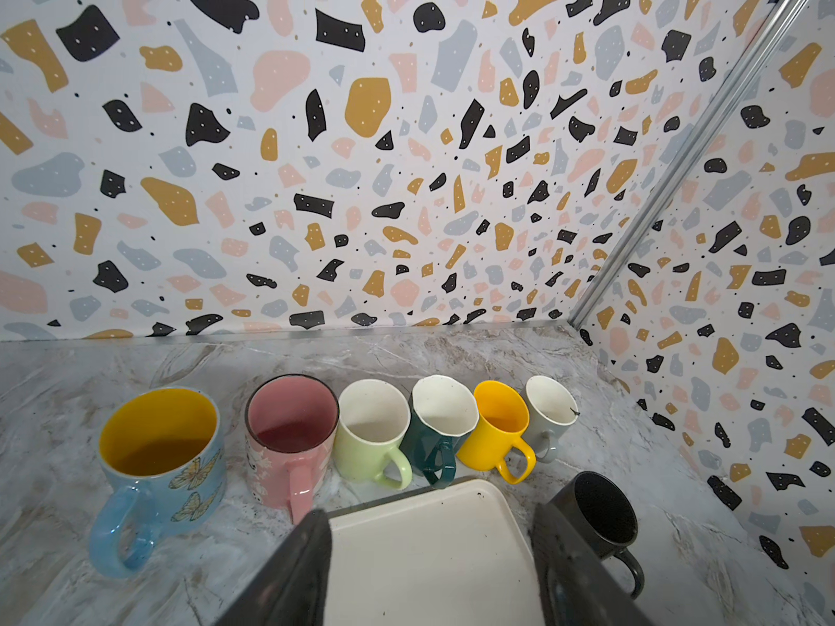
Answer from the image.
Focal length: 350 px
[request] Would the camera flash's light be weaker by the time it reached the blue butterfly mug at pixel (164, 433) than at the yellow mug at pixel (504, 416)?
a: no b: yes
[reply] a
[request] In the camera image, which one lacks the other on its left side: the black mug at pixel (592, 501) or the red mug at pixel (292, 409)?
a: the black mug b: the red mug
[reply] b
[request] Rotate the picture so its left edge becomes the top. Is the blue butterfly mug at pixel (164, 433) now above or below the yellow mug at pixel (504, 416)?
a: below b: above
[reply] b
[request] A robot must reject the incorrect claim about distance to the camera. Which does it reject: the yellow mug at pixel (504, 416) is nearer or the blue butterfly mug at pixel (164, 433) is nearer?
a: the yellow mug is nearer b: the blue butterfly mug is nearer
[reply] a
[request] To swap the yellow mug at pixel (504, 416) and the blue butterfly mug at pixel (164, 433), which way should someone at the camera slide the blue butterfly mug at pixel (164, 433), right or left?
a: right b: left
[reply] a
